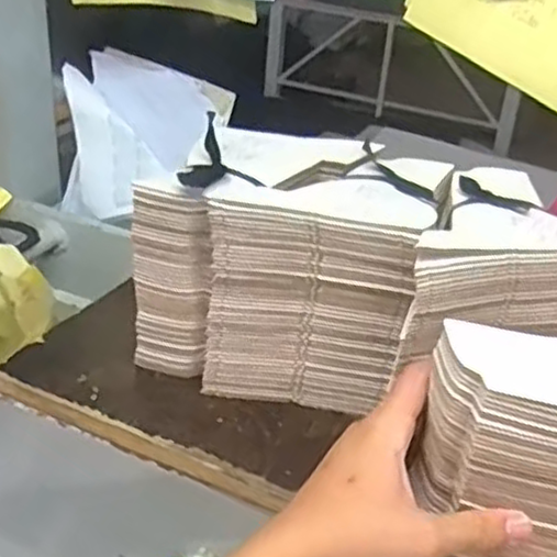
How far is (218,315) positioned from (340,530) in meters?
0.188

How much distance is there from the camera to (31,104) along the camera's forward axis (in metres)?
1.005

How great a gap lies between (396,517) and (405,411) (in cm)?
6.4

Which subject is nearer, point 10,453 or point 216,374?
point 216,374

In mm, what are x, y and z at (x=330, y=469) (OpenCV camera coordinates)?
(28, 104, 429)

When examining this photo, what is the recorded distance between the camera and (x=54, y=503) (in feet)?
2.860

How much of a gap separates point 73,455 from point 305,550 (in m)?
0.534

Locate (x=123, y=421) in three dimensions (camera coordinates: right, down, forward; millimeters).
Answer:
(-106, 98, 538)

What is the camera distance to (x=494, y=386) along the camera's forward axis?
394mm

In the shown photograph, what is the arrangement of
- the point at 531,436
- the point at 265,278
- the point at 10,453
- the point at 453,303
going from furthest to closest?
the point at 10,453 → the point at 265,278 → the point at 453,303 → the point at 531,436

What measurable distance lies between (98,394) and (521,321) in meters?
0.292

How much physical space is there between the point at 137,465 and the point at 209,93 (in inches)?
16.92

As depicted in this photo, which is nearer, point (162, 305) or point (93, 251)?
point (162, 305)

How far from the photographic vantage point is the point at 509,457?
1.324 feet

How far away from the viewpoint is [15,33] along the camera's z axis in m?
0.942

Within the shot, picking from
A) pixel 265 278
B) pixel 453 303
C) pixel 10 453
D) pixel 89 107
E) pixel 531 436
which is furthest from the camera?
pixel 89 107

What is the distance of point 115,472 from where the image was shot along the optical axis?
86.9 centimetres

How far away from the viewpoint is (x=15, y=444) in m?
0.857

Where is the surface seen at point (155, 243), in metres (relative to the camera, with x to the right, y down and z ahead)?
(-0.084, -0.024, 0.536)

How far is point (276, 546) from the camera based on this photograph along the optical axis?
390 mm

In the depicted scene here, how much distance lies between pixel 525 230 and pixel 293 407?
0.650 ft

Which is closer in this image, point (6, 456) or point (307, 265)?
point (307, 265)

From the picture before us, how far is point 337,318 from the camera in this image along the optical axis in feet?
1.749
